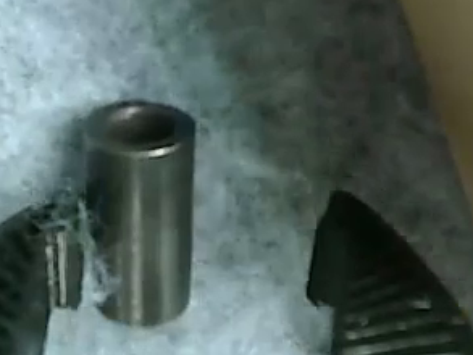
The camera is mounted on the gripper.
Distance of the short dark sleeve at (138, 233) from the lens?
It's 11 cm away.
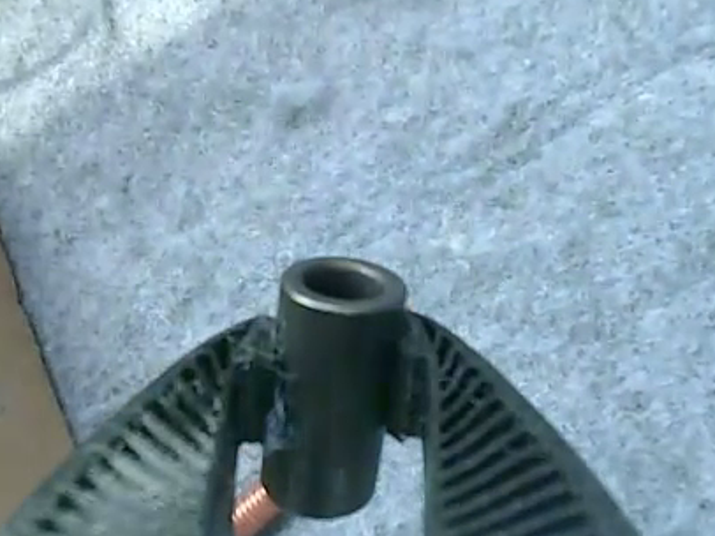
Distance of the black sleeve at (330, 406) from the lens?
It's 11 cm away.
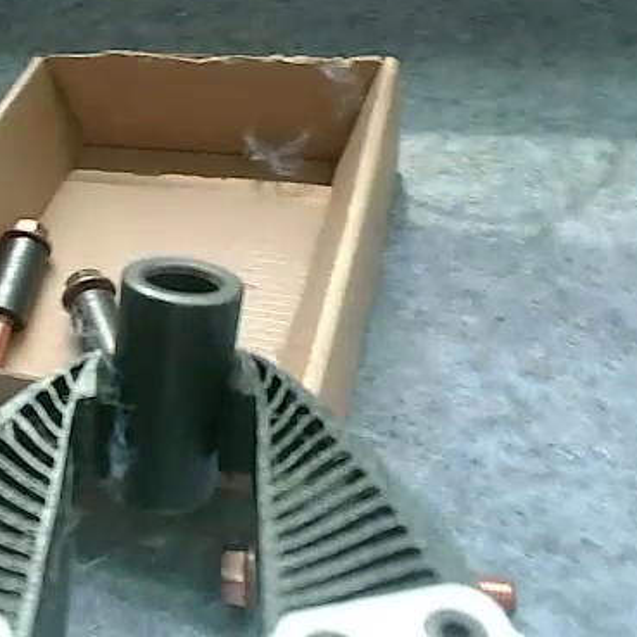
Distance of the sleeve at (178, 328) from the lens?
It's 10 cm away.
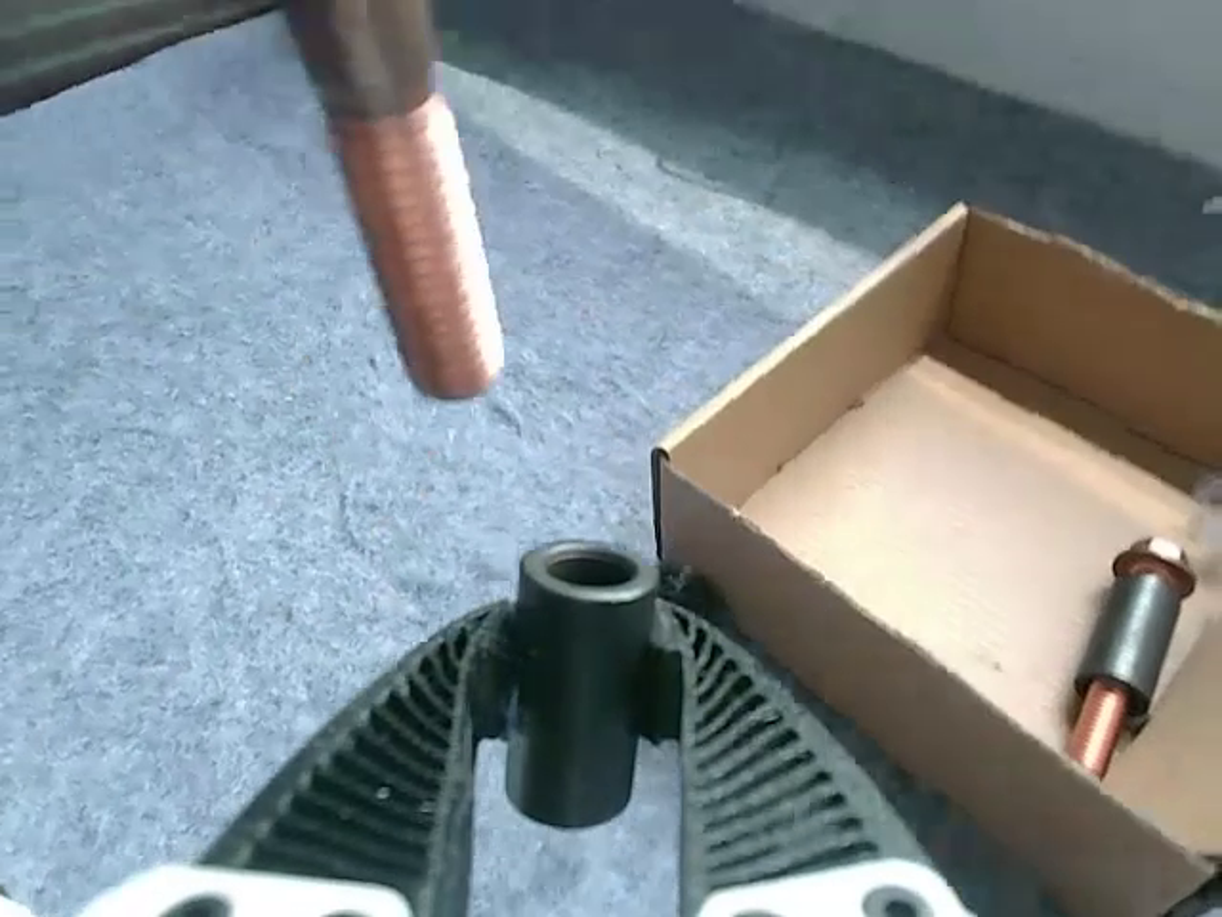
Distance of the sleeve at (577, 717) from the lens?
It's 12 cm away.
